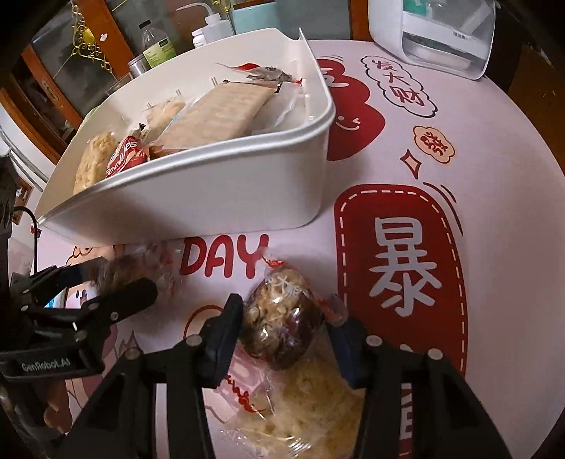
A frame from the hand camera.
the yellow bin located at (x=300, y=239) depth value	no yellow bin in this image
white storage bin pixel	(x=211, y=197)
3D distance between the spot at pixel (x=222, y=293) and the spot at pixel (x=264, y=165)	0.093 m
